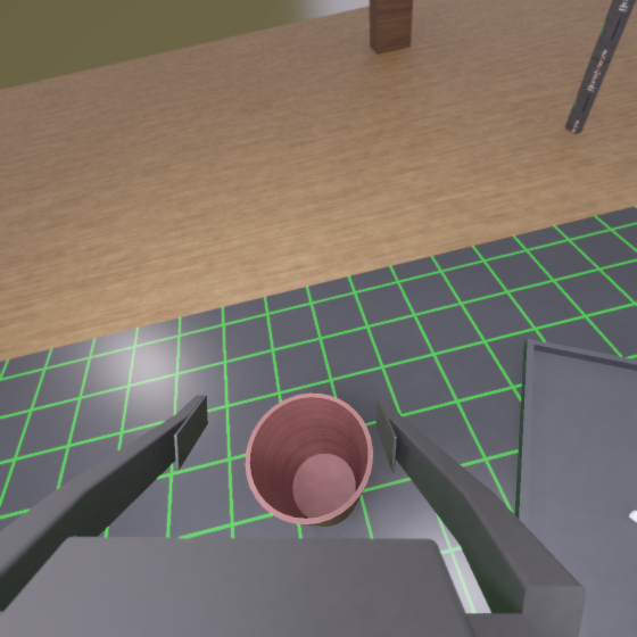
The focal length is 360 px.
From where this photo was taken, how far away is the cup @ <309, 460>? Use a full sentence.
The camera's distance to the cup @ <309, 460> comes out to 31.1 cm.
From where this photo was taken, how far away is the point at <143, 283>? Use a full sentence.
The camera's distance to the point at <143, 283> comes out to 144.2 cm.
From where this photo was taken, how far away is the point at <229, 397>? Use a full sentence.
The camera's distance to the point at <229, 397> comes out to 36.4 cm.
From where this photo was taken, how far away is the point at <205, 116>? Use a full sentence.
The camera's distance to the point at <205, 116> comes out to 241.7 cm.
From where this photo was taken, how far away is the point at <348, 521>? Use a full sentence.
The camera's distance to the point at <348, 521> comes out to 28.2 cm.
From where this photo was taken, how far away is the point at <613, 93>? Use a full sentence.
The camera's distance to the point at <613, 93> comes out to 187.0 cm.
